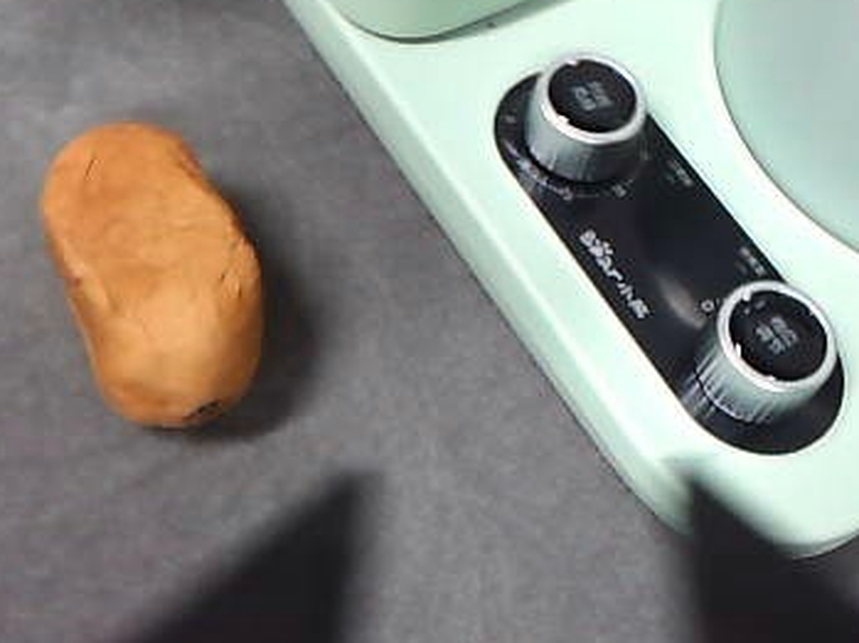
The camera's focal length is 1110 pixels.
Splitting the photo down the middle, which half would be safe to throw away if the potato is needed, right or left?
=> right
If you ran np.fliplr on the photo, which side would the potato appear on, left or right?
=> right
